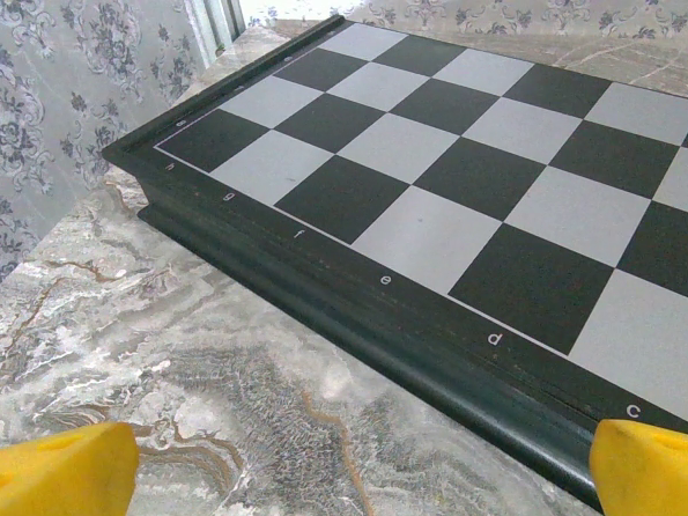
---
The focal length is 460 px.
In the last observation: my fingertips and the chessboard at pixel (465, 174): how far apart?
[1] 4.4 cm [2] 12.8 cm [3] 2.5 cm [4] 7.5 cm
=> [2] 12.8 cm
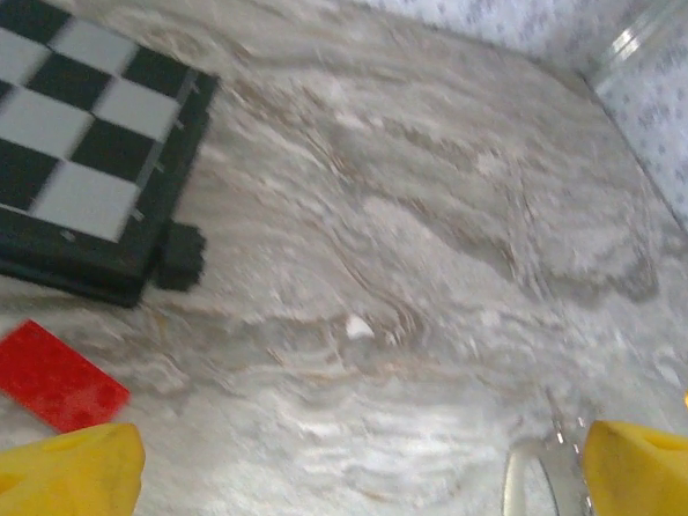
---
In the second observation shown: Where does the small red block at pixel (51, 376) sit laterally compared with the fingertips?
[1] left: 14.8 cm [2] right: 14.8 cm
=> [1] left: 14.8 cm
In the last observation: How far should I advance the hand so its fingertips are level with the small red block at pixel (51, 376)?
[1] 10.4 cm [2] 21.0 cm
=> [1] 10.4 cm
